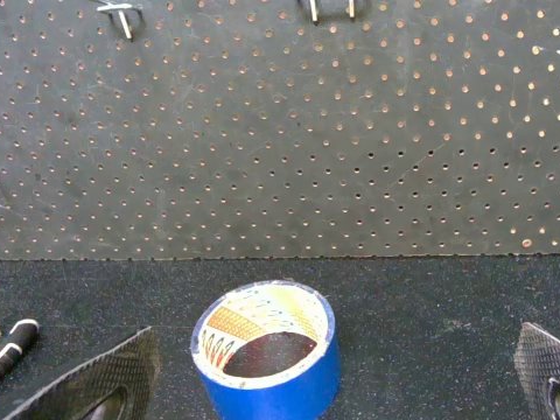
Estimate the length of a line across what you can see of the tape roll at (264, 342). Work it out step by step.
Physical span ≈ 8.6 cm
Opposite edges: (191, 350), (337, 350)
Span in the image = 337 − 191 = 146 px
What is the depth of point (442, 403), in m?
0.24
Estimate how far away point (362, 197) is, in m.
0.35
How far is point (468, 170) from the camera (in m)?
0.33
